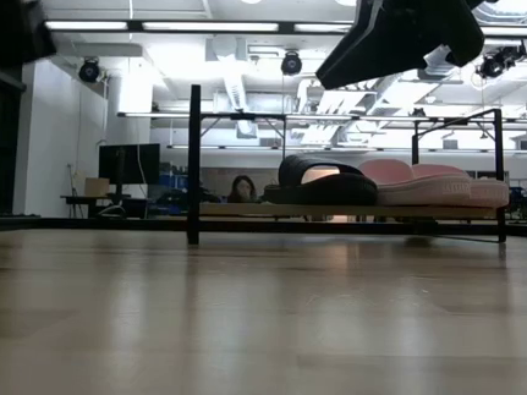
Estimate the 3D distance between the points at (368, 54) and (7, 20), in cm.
27.3
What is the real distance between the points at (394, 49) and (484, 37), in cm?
7.4
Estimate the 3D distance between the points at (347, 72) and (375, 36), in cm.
3.4
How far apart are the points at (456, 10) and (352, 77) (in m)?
0.097
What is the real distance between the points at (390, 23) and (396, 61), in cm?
3.4
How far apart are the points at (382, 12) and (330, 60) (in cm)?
7.7
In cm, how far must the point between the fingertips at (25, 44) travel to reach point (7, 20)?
2.0
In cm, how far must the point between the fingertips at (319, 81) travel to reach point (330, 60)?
2.3
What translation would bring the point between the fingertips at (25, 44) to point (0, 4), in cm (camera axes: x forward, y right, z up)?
-1.3, -1.1, 2.6
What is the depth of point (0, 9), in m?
0.298
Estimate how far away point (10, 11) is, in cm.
30.0
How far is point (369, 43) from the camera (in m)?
0.303
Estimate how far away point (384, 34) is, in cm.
30.0
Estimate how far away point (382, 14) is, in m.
0.279
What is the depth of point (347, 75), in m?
0.317
